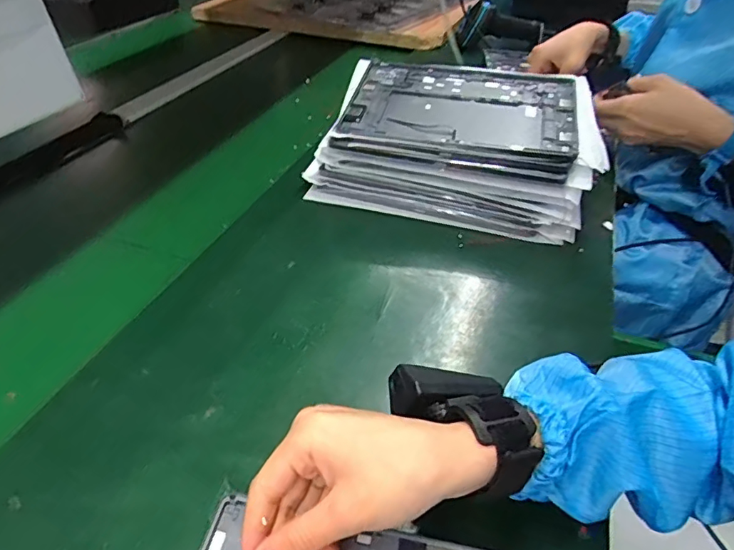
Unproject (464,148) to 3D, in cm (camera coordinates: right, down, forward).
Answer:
(10.1, -13.0, 52.6)

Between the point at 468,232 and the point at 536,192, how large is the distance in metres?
0.08

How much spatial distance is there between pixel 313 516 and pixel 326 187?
418 mm

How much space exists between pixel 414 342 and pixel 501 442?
6.99 inches

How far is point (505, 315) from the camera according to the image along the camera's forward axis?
45.6 cm

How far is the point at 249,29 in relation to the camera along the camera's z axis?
3.847 ft

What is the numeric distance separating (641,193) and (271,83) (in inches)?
39.17

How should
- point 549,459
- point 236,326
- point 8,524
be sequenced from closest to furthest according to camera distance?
point 549,459, point 8,524, point 236,326

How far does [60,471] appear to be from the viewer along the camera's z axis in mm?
331

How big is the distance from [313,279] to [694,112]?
0.51 m

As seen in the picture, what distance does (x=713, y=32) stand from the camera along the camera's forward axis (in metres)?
0.60

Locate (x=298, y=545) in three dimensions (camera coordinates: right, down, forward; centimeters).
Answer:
(-3.2, 12.5, 23.6)

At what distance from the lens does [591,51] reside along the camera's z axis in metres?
0.74

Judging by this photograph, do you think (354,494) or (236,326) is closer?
(354,494)

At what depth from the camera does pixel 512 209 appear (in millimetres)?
539

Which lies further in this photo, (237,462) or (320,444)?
(237,462)

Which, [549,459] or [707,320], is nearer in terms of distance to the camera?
[549,459]

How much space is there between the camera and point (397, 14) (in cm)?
110.9

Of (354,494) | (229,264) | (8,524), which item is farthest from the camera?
(229,264)

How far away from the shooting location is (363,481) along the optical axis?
23.9 centimetres

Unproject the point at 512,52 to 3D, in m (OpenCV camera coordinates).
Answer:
(0.262, -0.400, 0.917)

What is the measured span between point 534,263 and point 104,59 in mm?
1145

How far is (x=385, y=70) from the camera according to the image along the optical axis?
652 millimetres
